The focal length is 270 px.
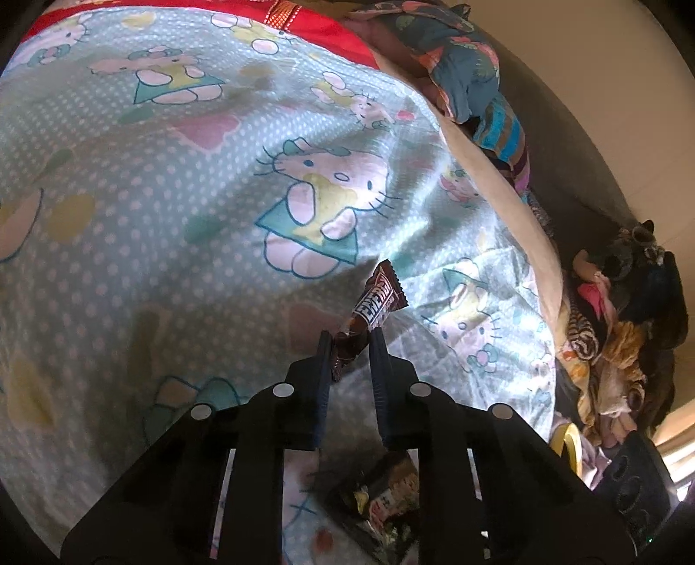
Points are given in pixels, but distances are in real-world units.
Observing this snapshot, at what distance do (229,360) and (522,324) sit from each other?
29.6 cm

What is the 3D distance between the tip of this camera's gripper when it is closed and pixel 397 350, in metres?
0.03

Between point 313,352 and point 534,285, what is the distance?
13.46 inches

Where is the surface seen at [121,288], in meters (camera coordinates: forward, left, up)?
(0.065, 0.075, -0.004)

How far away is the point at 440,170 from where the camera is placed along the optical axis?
11.28 inches

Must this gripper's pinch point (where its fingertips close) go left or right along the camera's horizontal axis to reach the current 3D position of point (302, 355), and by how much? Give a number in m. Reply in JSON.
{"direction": "left", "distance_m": 0.020}

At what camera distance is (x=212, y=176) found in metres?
0.10

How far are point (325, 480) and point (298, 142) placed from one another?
0.19m

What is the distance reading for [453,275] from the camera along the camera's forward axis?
21.0 cm

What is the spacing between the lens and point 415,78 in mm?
825

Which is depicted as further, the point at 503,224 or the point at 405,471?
the point at 503,224

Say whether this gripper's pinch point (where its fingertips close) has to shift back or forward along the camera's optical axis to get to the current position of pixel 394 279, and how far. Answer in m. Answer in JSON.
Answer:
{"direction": "forward", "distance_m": 0.031}

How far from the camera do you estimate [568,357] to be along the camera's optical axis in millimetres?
762

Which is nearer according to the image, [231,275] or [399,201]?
[231,275]

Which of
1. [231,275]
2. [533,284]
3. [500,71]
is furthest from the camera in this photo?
[500,71]

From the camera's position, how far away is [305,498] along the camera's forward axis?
0.08 m

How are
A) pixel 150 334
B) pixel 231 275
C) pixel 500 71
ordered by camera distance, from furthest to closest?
pixel 500 71, pixel 231 275, pixel 150 334

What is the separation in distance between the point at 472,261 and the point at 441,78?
0.74m

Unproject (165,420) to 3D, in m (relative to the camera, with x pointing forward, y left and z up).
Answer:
(0.071, 0.067, -0.053)

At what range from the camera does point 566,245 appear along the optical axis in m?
1.12

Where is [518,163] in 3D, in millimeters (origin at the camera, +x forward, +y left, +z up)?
(830, -677, 449)

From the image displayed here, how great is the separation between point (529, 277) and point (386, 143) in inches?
10.18

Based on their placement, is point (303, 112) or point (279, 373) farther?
point (303, 112)

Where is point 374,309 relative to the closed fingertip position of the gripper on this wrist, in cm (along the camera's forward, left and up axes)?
(0.4, -1.4, 1.8)

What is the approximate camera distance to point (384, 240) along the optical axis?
17.2cm

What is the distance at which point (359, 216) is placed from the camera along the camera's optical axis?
16.3 cm

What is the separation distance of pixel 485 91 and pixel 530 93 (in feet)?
2.69
